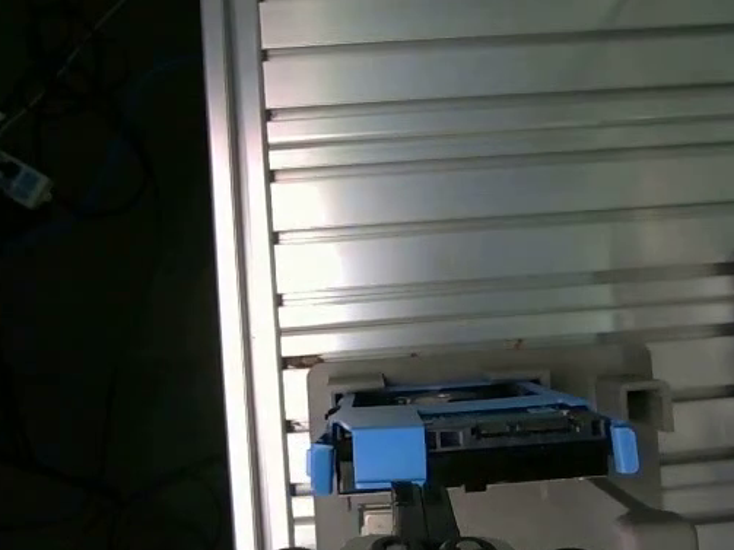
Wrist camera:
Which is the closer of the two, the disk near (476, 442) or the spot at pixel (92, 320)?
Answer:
The disk near (476, 442).
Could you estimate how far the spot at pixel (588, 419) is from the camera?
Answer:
21.0 centimetres.
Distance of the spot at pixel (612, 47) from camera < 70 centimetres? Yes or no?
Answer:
Yes.
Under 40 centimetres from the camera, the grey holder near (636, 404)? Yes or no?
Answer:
Yes.
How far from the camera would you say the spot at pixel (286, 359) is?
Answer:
37.0 centimetres.
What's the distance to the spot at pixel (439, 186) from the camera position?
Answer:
37.2 centimetres.
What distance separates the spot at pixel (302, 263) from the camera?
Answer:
36.8 centimetres.
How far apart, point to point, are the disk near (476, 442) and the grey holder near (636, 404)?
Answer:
17.9 centimetres.
